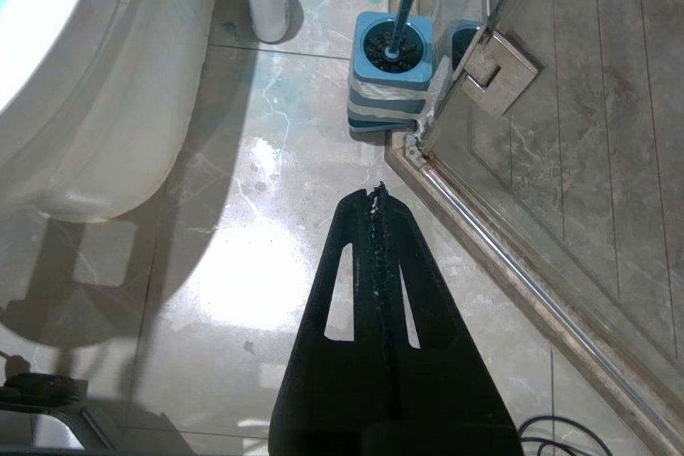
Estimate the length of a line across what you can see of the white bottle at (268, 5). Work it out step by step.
Real size ≈ 5.6 cm
Edge pixels: (250, 8), (287, 3)
Size in pixels = √((287 − 250)² + (8 − 3)²) = 37 px
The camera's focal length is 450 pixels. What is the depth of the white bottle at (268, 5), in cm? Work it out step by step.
Depth = focal length × real size / size in pixels = 450 × 5.6 / 37 = 68.1 cm
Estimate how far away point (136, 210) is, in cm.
68.7
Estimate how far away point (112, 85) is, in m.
0.403
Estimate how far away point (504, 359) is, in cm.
66.3
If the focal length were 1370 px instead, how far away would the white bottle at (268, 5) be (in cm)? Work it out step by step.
Depth = focal length × real size / size in pixels = 1370 × 5.6 / 37 = 207.4 cm
